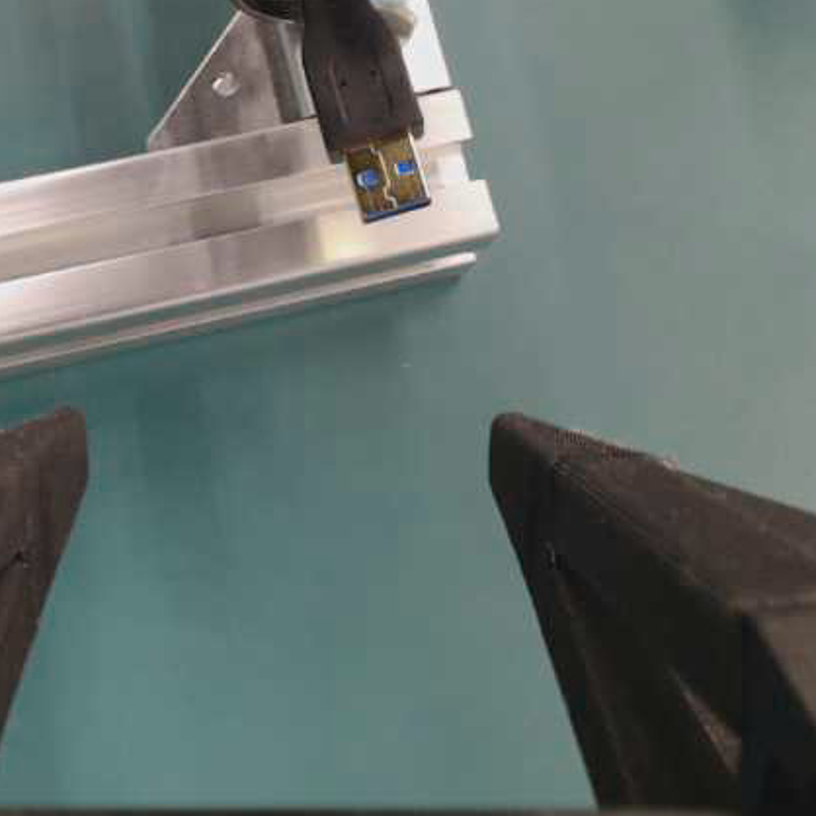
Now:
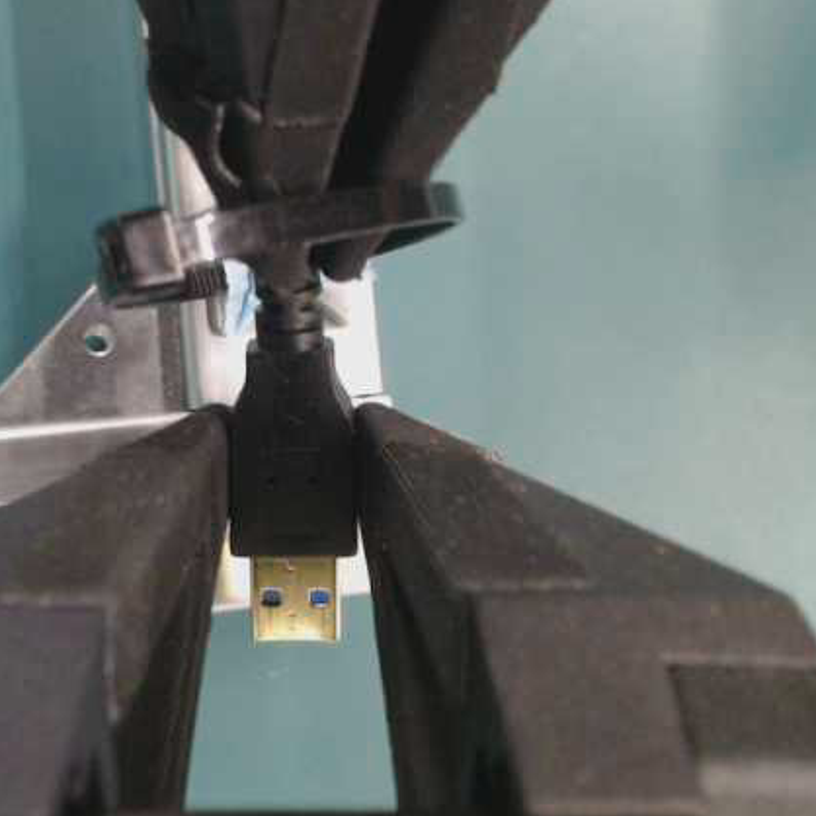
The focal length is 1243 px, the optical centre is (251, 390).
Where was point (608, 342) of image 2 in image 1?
[637, 73]
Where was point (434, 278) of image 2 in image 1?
[485, 41]
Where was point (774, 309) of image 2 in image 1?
[773, 32]
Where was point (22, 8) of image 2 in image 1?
out of view
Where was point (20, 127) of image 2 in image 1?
out of view
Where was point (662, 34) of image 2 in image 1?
out of view
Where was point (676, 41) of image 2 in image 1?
out of view
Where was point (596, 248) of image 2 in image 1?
[614, 3]
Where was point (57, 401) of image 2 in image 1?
[201, 132]
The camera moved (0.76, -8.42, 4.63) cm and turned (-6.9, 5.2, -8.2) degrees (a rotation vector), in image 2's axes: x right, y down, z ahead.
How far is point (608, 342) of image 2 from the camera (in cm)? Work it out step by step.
Same point in image 1: (637, 73)
Lens distortion: small
Corrected for the turn = (637, 73) rotated by (6.9, -5.2, 8.2) degrees = (580, -29)
Parallax in y = -29 - 342 = -371 px
Pixels from centre = -29 - 390 = -419 px
Depth = (focal length * move down - pixels from centre * move ahead) / parallax = (1243 * (-8.42) - (-419) * 4.63) / (-371) = (-10466.06 - (-1939.97)) / (-371) = -8526.09 / (-371) = 23.0 cm
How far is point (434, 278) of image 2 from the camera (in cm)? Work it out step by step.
Same point in image 1: (485, 41)
Lens distortion: small
Corrected for the turn = (485, 41) rotated by (6.9, -5.2, 8.2) degrees = (436, -89)
Parallax in y = -89 - 278 = -367 px
Pixels from centre = -89 - 390 = -479 px
Depth = (focal length * move down - pixels from centre * move ahead) / parallax = (1243 * (-8.42) - (-479) * 4.63) / (-367) = (-10466.06 - (-2217.77)) / (-367) = -8248.29 / (-367) = 22.5 cm
